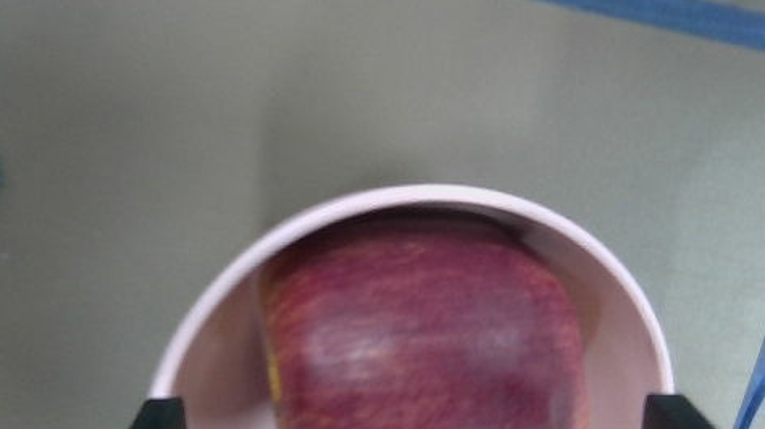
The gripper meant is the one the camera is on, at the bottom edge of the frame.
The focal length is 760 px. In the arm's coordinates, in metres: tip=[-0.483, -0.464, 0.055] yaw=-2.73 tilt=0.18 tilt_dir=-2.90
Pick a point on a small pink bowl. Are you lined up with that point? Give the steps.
Small pink bowl: at (217, 339)
Spot straight below the gripper: (411, 420)
Error right in the image ≈ -0.040 m
Error up in the image ≈ 0.012 m
Image right, in the arm's axes = (cos(yaw), sin(yaw)) = (cos(-2.73), sin(-2.73)) = (-0.916, -0.400)
Image up, in the arm's axes = (-sin(yaw), cos(yaw)) = (0.400, -0.916)
Move = error right · image right + error up · image up = -0.040 · (-0.916, -0.400) + 0.012 · (0.400, -0.916) = (0.041, 0.005) m
New position = tip + move = (-0.483, -0.464) + (0.041, 0.005) = (-0.442, -0.459) m
Distance to move = √(0.041² + 0.005²) = 0.041 m
Lined up (within 0.02 m)? 0.041 ≥ 0.02, so no
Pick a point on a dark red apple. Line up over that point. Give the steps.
Dark red apple: at (425, 404)
Spot straight below the gripper: (411, 420)
Error right in the image ≈ 0.002 m
Error up in the image ≈ 0.005 m
Image right, in the arm's axes = (cos(yaw), sin(yaw)) = (cos(-2.73), sin(-2.73)) = (-0.916, -0.400)
Image up, in the arm's axes = (-sin(yaw), cos(yaw)) = (0.400, -0.916)
Move = error right · image right + error up · image up = 0.002 · (-0.916, -0.400) + 0.005 · (0.400, -0.916) = (0.000, -0.005) m
New position = tip + move = (-0.483, -0.464) + (0.000, -0.005) = (-0.483, -0.469) m
Distance to move = √(0.000² + (-0.005)²) = 0.005 m
Lined up already (within 0.02 m)? 0.005 < 0.02, so yes
